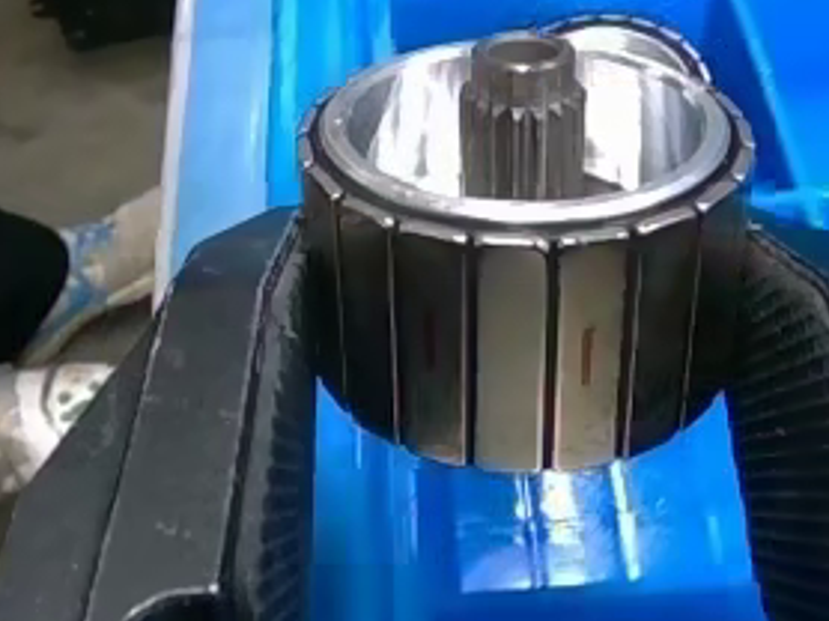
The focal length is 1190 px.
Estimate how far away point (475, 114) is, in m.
0.089
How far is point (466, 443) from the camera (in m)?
0.088
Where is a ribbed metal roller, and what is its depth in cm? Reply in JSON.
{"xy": [529, 213], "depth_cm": 8.1}
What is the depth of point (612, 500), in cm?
16.8
